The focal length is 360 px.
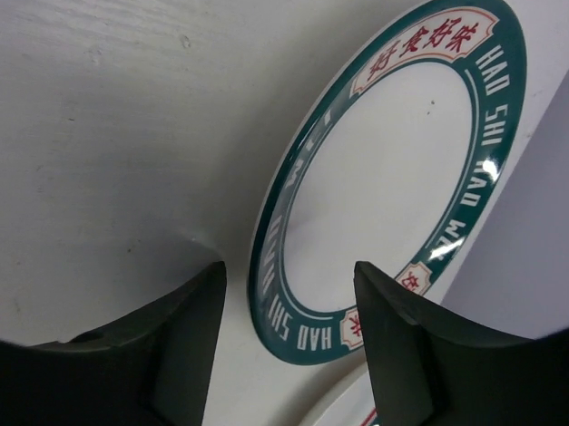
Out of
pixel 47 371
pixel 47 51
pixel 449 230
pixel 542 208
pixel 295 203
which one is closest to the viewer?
pixel 47 371

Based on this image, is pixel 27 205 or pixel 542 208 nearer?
pixel 27 205

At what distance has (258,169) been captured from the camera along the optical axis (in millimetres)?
132

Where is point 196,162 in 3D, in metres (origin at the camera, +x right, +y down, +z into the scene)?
(-0.028, -0.016, 0.115)

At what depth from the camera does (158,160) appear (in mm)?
107

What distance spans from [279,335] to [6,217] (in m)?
0.119

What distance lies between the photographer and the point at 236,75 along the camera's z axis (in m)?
0.109

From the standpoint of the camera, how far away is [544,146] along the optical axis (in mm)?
347

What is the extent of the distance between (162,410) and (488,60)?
8.06 inches

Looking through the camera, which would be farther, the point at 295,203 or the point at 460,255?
the point at 460,255

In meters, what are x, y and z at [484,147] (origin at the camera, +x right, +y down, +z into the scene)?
(0.130, -0.043, 0.229)

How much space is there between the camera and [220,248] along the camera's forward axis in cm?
13.9

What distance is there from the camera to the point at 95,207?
0.102 meters

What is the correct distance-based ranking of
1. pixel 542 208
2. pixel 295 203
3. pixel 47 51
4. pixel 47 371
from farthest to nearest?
pixel 542 208, pixel 295 203, pixel 47 51, pixel 47 371

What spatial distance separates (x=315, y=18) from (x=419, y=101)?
8.0 cm

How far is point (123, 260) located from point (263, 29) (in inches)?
3.33

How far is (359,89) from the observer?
0.458 ft

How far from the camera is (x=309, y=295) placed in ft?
0.634

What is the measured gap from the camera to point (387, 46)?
0.131 m

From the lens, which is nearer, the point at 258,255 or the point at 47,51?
the point at 47,51

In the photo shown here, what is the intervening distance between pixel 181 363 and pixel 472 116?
0.672 ft

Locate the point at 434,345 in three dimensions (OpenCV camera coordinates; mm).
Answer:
(27, 24, 65)
